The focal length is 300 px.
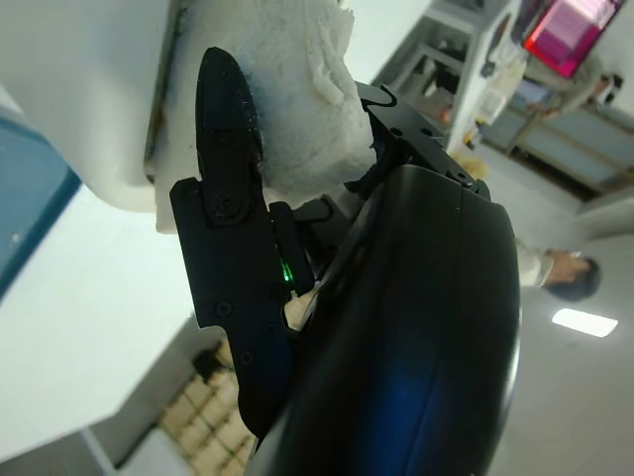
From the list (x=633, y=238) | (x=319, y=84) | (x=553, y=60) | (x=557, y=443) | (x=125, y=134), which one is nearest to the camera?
(x=319, y=84)

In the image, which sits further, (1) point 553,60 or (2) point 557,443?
(2) point 557,443

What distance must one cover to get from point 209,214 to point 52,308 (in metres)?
0.389

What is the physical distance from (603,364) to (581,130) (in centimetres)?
239.3

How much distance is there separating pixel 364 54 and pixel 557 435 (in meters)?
2.954

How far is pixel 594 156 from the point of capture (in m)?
3.258

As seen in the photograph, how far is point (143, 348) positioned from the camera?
1.790 ft

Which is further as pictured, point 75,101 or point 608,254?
point 608,254

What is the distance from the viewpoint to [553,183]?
3894 millimetres

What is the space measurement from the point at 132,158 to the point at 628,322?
355.5 centimetres

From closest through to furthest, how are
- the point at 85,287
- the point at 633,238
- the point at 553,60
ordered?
the point at 85,287
the point at 553,60
the point at 633,238

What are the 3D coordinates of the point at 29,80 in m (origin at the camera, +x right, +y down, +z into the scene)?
(-0.094, -0.052, 0.098)

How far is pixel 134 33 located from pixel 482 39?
1137mm

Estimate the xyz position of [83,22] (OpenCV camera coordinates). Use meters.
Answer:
(-0.070, -0.066, 0.090)

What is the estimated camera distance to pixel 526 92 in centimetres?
175.0

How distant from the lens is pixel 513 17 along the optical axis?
3.167ft

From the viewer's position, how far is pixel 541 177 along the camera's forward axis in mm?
3939

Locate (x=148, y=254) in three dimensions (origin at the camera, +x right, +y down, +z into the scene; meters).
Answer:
(-0.219, 0.029, 0.409)

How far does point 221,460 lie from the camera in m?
2.596

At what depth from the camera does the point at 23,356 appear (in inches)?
13.47

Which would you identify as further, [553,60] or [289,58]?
[553,60]

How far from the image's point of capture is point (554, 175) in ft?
12.749

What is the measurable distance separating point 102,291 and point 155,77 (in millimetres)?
373
